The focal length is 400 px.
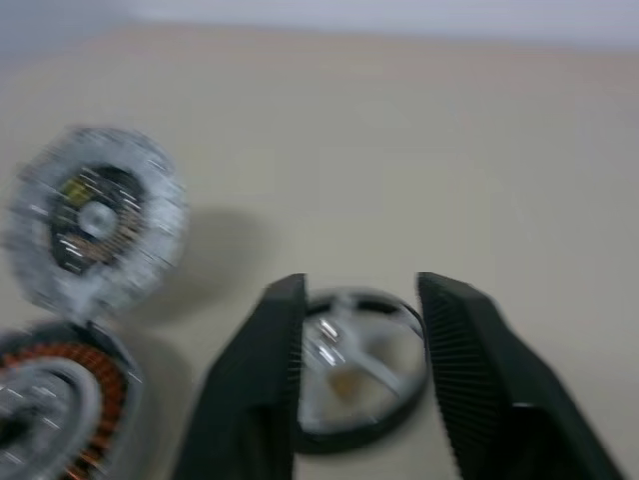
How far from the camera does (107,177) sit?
0.621ft

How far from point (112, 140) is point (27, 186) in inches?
1.94

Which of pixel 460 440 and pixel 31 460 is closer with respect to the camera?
pixel 460 440

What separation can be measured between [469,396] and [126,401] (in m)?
0.136

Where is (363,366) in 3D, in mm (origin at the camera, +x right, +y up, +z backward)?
(19, -49, -154)

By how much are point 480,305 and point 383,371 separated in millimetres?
86

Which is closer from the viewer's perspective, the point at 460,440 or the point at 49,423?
the point at 460,440

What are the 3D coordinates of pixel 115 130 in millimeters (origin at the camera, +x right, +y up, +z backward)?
(-100, 55, -195)

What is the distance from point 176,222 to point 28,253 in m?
0.075

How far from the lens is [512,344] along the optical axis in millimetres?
67

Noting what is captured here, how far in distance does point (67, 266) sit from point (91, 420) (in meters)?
0.074

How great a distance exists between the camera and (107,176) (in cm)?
18.9

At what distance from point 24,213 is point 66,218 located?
0.022 metres

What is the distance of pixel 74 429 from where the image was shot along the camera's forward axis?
0.145 metres

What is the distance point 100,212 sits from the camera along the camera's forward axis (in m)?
0.188

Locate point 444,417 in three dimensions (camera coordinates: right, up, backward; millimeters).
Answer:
(26, -36, -80)

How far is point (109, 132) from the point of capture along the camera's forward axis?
0.194 m

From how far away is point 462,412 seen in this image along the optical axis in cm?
7.2

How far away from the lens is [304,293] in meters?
0.087

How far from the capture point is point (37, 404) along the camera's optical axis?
153 mm

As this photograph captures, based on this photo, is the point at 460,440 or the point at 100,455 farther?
the point at 100,455
